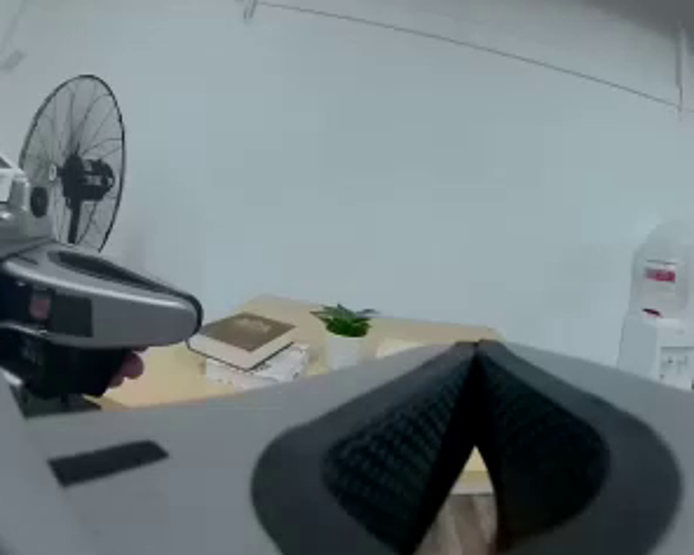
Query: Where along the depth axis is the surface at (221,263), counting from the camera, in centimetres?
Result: I'd estimate 180.2 cm.
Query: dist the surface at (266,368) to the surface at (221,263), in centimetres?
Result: Roughly 111.1 cm.
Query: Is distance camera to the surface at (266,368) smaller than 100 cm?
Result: Yep.
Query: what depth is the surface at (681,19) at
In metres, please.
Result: Roughly 1.214 m from the viewpoint.
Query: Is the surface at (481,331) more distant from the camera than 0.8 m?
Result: Yep.
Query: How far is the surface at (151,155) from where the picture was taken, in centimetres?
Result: Its depth is about 180.2 cm.
